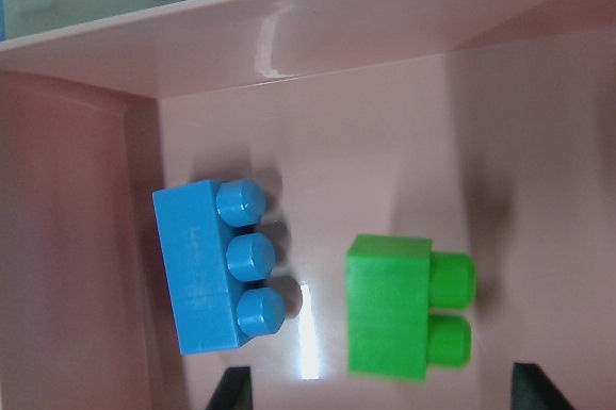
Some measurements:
What's the spacing between the jaw tips and the blue block seen at (211, 257) in metres? Leave out the unit.
0.147
left/right distance from the fingertips to the pink box seen at (480, 101)
(in metres)
right 0.063
Robot, how far up or down in your own frame do you need to shift to line up with the pink box seen at (480, 101) in metres?
up 0.101
How much reach is still needed along the approach axis to get level with the pink box seen at (480, 101) in metres? Leave out the unit.
0.124
